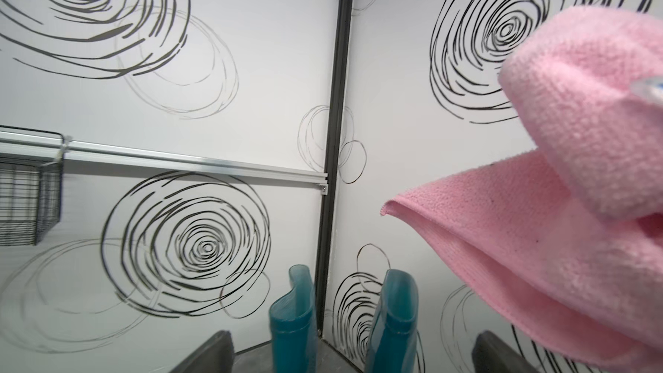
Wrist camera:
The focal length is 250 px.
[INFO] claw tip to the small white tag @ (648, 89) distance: 13 centimetres
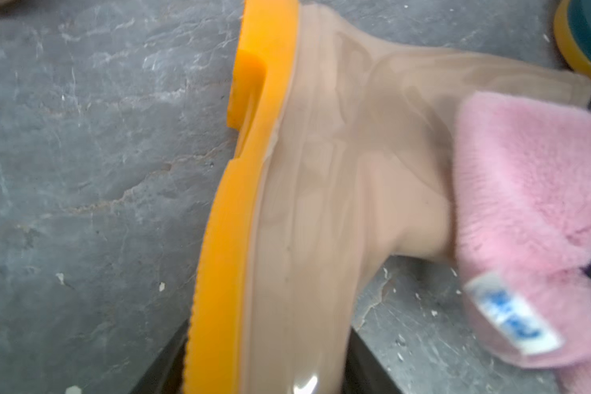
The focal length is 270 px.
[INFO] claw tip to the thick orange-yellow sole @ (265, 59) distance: 10 centimetres
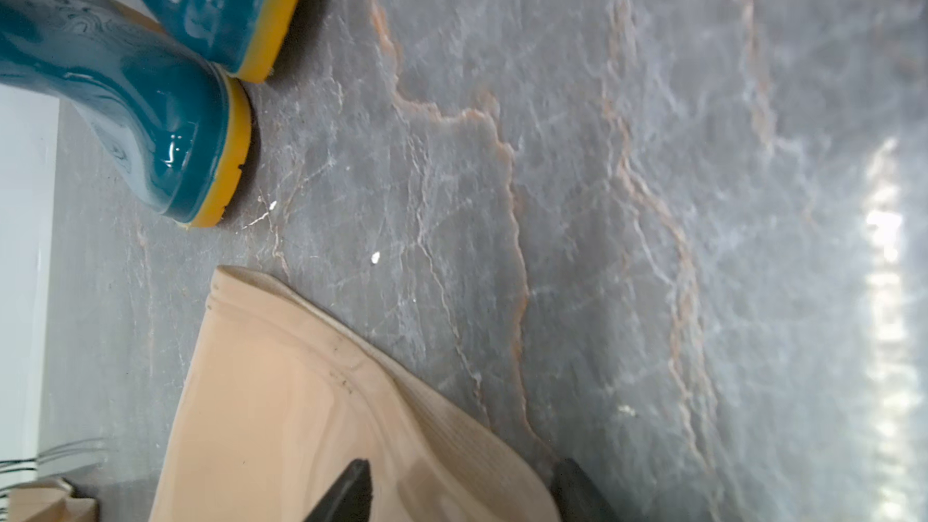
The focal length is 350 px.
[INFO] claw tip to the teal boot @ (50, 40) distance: 25 centimetres
